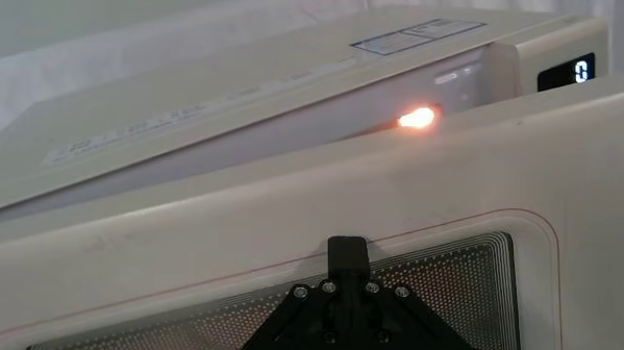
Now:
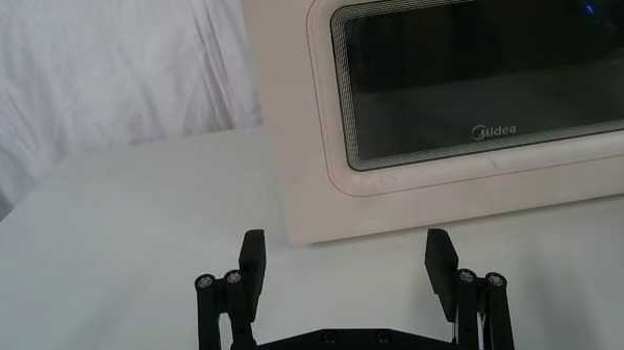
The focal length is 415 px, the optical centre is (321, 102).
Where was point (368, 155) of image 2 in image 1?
out of view
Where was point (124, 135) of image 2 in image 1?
out of view
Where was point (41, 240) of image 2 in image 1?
out of view
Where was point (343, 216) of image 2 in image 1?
out of view
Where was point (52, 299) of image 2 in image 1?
out of view
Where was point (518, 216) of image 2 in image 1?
out of view
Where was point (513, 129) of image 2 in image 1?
out of view
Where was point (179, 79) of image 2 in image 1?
out of view
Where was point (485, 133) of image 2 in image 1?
out of view
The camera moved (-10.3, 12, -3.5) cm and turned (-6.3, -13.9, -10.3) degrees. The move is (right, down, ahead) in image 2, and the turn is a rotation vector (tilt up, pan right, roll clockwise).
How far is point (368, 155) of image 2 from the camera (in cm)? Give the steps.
Match in image 1: out of view, so can't triangulate
Estimated depth ~ 30.9 cm
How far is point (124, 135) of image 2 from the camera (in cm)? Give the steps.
Match in image 1: out of view, so can't triangulate
Estimated depth ~ 65.2 cm
